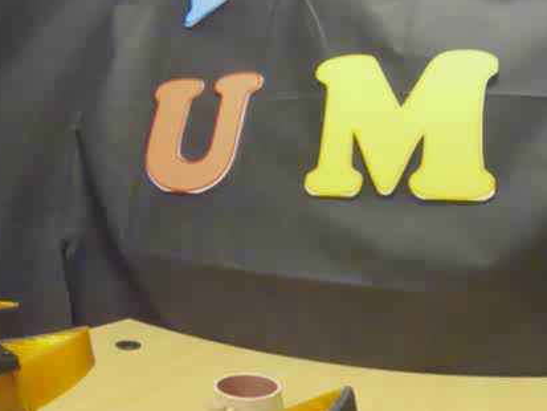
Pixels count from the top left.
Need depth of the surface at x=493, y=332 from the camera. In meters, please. Depth: 0.609 metres.
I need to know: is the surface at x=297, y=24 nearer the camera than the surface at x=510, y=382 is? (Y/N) N
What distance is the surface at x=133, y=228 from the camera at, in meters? Close to 1.028 metres.
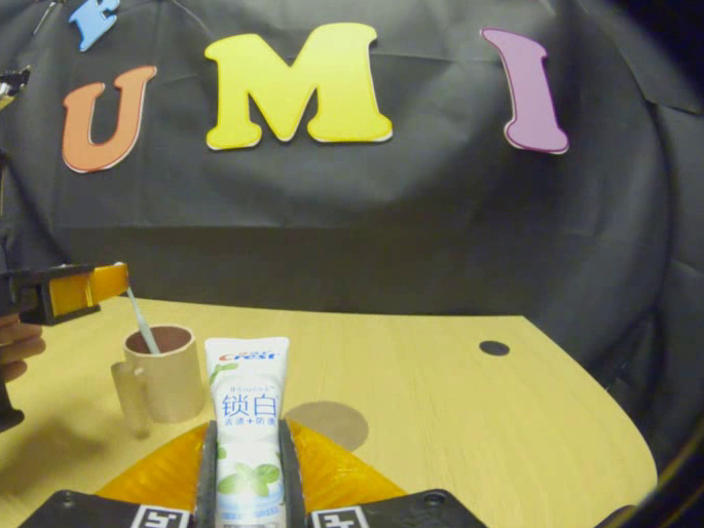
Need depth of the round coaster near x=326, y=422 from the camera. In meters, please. Depth: 0.306 metres.
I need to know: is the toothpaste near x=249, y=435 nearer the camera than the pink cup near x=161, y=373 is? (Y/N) Y
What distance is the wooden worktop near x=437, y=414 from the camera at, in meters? Close to 0.328 metres.
